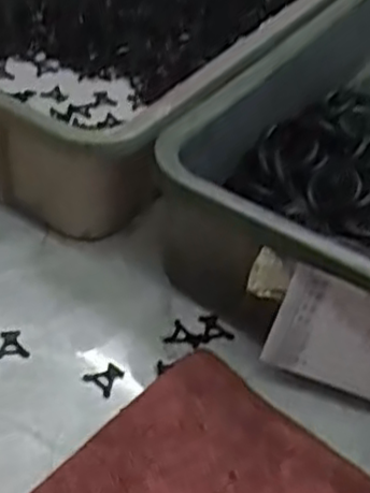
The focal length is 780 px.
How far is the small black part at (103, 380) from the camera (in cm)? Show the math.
Endpoints: (83, 375), (110, 396)
Physical size ~ 2.1 cm
Apparent size = sqrt((110 - 83)**2 + (396 - 375)**2) = 34 px
Distance from the camera = focal length * physical size / apparent size = 780 * 2.1 / 34 = 48.2 cm
